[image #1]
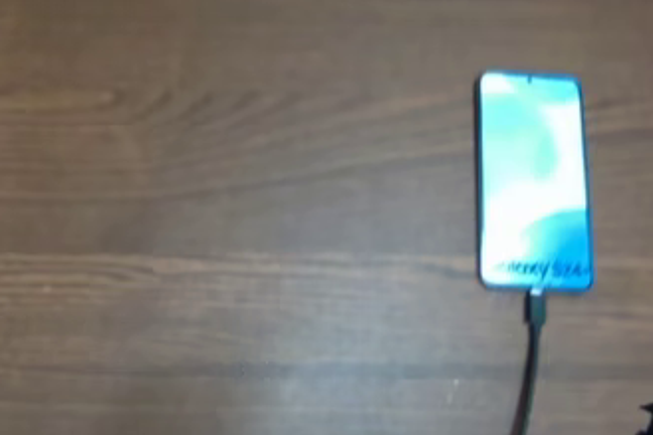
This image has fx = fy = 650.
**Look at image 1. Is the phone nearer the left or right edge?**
Right

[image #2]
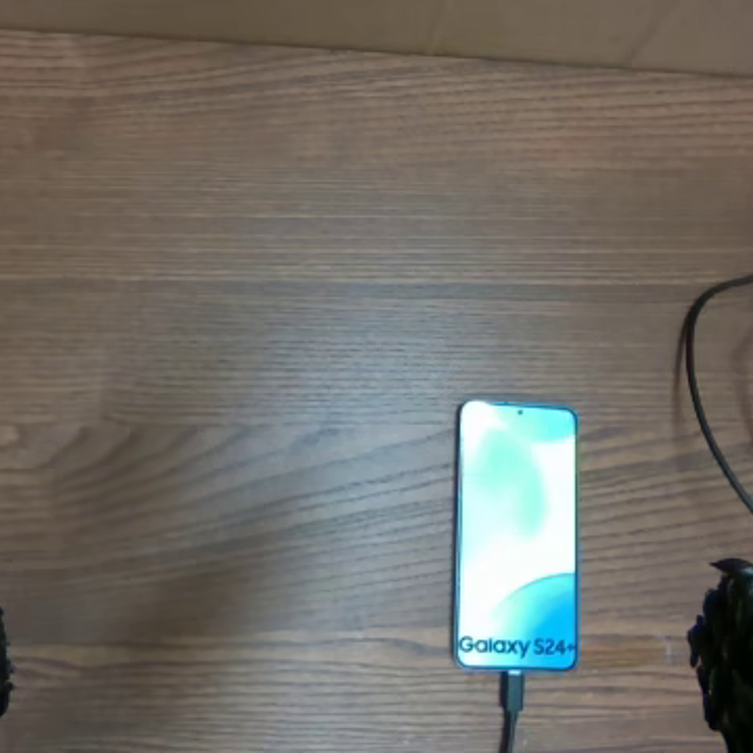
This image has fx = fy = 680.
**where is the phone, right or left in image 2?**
Right

